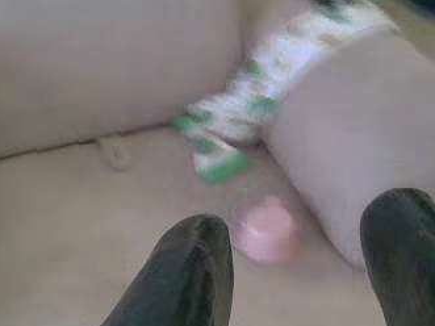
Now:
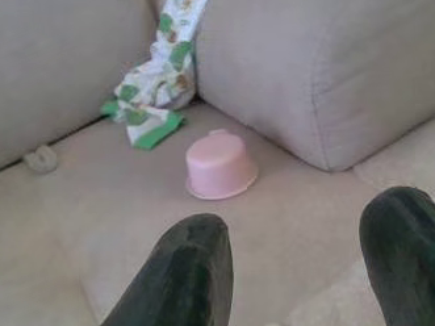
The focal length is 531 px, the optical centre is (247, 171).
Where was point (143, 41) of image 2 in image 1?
[226, 72]
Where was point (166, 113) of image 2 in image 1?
[232, 151]
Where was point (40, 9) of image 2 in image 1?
[151, 20]
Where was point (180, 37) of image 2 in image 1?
[264, 92]
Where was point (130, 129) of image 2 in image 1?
[198, 156]
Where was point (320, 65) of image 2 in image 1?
[375, 196]
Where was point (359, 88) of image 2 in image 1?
hidden
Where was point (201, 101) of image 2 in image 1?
[264, 149]
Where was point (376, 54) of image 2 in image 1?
hidden
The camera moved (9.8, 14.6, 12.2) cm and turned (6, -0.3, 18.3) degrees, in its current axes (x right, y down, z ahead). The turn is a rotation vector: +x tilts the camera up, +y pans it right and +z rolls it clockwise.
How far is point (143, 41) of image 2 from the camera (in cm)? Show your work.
Same point in image 1: (226, 72)
Lens distortion: small
Without the rotation = (226, 72) rotated by (-6, 0.3, -18.3) degrees = (208, 139)
Disparity in y = 139 - 41 = 98 px
Pixels from centre = 139 - 171 = -32 px
Depth = (focal length * move down - pixels from centre * move ahead) / disparity = (531 * 14.6 - (-32) * 12.2) / 98 = (7752.6 - (-390.4)) / 98 = 8143 / 98 = 83.1 cm
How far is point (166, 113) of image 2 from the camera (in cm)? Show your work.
Same point in image 1: (232, 151)
Lens distortion: small
Without the rotation = (232, 151) rotated by (-6, 0.3, -18.3) degrees = (238, 211)
Disparity in y = 211 - 113 = 98 px
Pixels from centre = 211 - 171 = 40 px
Depth = (focal length * move down - pixels from centre * move ahead) / disparity = (531 * 14.6 - 40 * 12.2) / 98 = (7752.6 - 488) / 98 = 7264.6 / 98 = 74.1 cm
